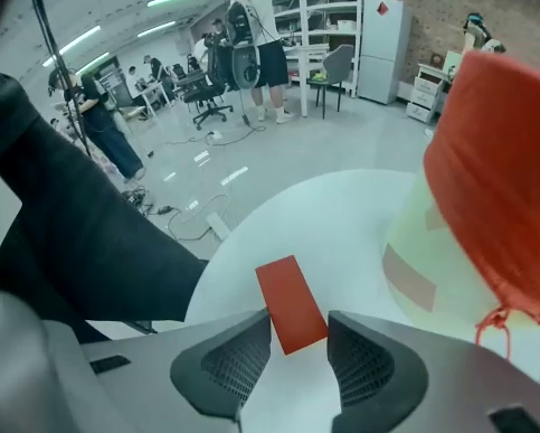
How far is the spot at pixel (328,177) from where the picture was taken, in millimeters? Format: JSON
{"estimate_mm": 289}

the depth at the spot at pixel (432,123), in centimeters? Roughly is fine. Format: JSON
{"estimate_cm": 145}

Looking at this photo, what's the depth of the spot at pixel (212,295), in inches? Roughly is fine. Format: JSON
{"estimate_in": 8}

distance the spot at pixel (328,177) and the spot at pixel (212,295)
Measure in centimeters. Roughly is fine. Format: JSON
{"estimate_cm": 26}

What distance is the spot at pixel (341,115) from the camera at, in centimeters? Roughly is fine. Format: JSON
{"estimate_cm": 172}

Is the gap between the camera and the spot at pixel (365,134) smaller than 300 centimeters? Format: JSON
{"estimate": true}

